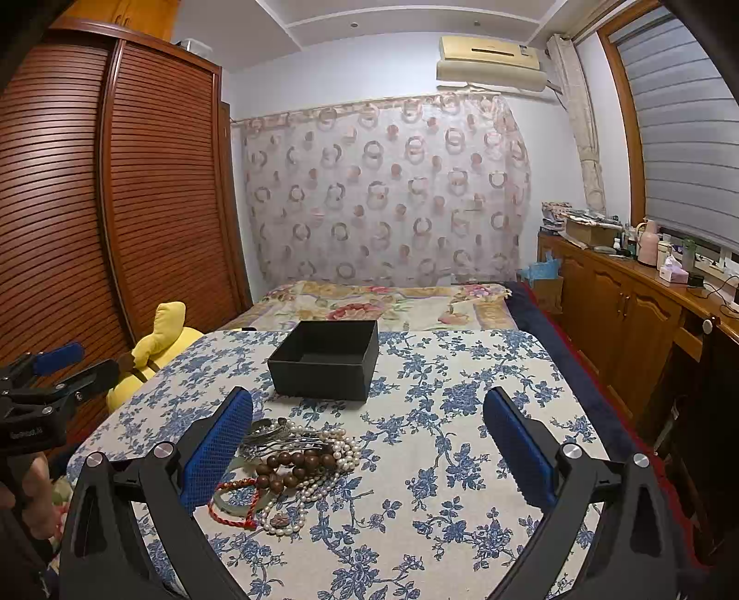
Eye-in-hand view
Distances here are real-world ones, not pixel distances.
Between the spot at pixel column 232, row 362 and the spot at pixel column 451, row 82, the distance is 7.8 ft.
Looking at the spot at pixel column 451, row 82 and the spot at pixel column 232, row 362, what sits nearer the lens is the spot at pixel column 232, row 362.
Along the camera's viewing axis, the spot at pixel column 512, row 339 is 1.5 ft out.
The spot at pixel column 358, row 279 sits 7.7 ft from the camera.
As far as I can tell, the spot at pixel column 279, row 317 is 4.2 ft from the camera.
